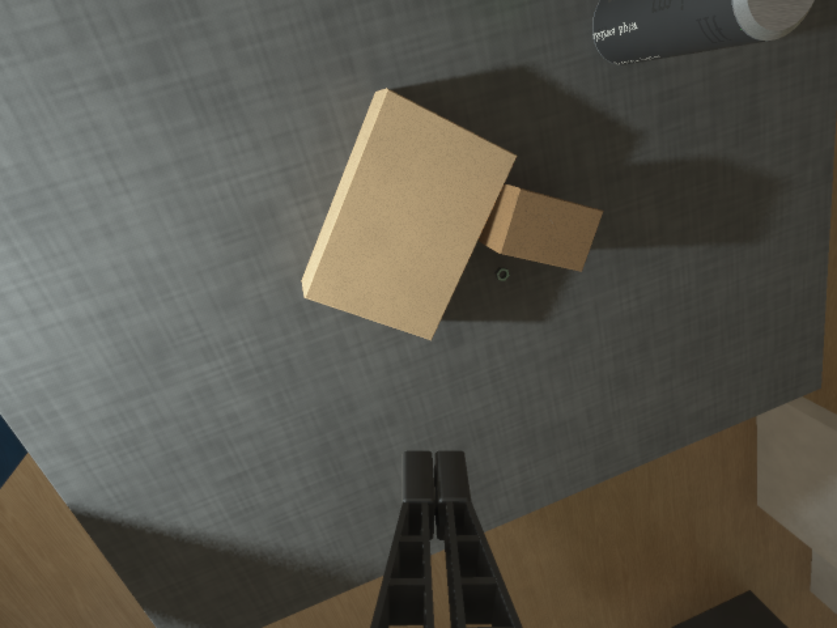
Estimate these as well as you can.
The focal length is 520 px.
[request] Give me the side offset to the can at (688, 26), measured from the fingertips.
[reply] From here, 15 centimeters right.
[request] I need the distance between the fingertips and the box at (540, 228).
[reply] 23 centimeters in a straight line.
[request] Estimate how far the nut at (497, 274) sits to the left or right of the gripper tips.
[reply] 7 centimeters right.
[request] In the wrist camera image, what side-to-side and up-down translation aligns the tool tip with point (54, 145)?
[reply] Approximately 22 centimeters left and 5 centimeters up.
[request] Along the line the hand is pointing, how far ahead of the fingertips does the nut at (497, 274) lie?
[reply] Around 26 centimeters forward.
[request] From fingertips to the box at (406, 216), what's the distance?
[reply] It measures 21 centimeters.
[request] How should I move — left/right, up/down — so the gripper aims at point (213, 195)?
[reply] 14 centimeters left and 2 centimeters up.
